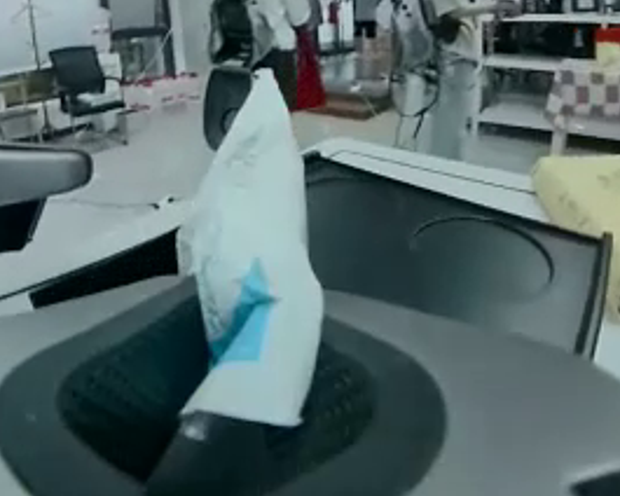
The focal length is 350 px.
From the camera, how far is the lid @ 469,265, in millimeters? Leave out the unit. 215
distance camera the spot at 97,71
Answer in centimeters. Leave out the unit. 265.3
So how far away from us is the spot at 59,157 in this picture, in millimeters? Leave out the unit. 172
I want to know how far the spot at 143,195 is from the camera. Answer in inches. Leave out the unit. 87.3
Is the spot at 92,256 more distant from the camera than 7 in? yep
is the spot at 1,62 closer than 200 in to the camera yep
